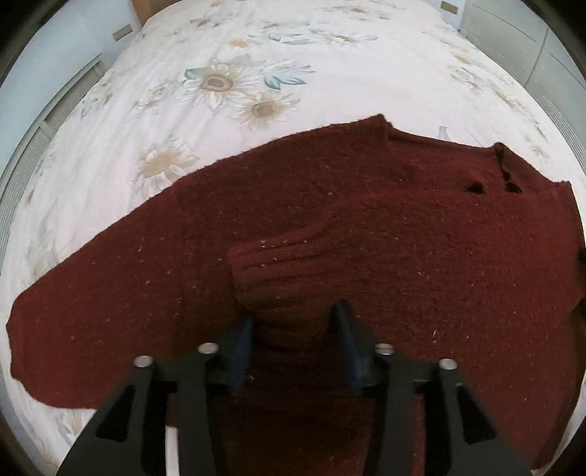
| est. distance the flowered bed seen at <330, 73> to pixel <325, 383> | 31.8 centimeters. |
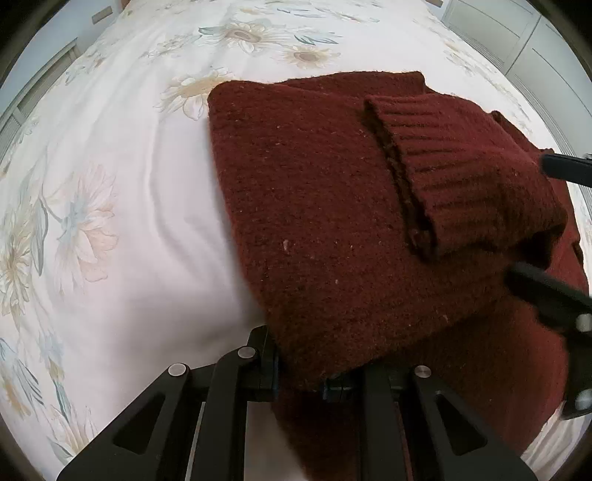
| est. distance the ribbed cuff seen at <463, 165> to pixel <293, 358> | 12.7 centimeters. |
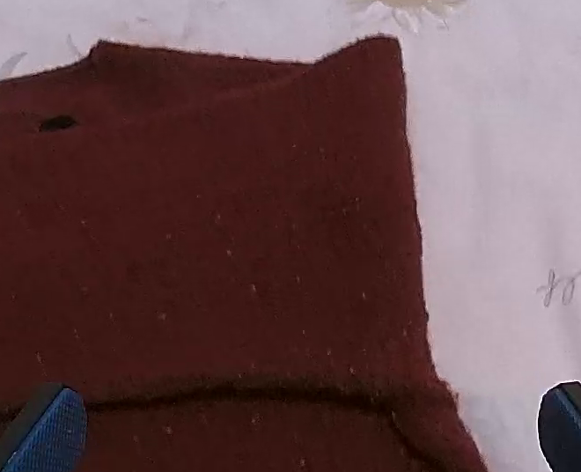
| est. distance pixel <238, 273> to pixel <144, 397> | 6.3 centimeters. |
